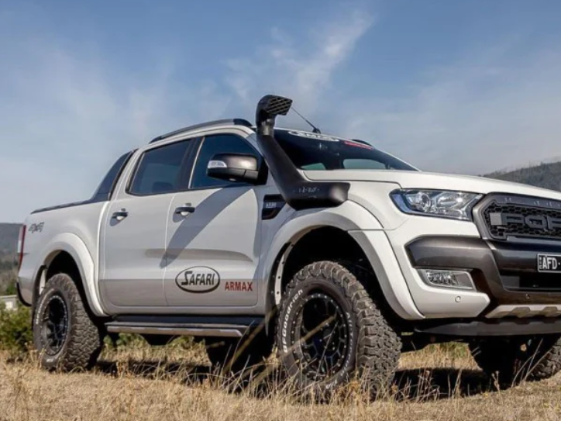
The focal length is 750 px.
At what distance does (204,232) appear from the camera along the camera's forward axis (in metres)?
5.59

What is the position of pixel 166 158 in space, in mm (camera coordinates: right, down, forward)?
(-995, -452, 6574)

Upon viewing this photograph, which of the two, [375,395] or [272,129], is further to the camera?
[272,129]

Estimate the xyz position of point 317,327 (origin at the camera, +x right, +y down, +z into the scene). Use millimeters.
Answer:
(224, 713, 4561)

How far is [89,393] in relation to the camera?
4949 mm

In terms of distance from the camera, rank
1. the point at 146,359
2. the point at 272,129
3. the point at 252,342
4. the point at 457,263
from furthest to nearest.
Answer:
1. the point at 146,359
2. the point at 252,342
3. the point at 272,129
4. the point at 457,263

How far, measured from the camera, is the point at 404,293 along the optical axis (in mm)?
4195

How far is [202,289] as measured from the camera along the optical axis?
5588 mm

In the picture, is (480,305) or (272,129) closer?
(480,305)

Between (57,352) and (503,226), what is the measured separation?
14.2ft

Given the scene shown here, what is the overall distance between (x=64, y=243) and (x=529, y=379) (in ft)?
14.0

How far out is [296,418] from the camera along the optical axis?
3.71 m

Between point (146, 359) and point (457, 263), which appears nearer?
point (457, 263)

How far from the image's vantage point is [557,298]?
455cm

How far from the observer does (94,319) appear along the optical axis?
22.4ft

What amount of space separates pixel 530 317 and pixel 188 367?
4393 millimetres

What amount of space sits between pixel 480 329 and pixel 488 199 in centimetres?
77

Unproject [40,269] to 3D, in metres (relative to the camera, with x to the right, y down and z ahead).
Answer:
(-2.35, 0.58, 7.44)

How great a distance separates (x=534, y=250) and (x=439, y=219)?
2.14ft

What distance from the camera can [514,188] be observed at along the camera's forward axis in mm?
4647

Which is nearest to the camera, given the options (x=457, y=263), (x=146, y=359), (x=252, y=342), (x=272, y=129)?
(x=457, y=263)

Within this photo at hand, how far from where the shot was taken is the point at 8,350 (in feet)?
34.8

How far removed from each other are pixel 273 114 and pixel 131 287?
1952 mm
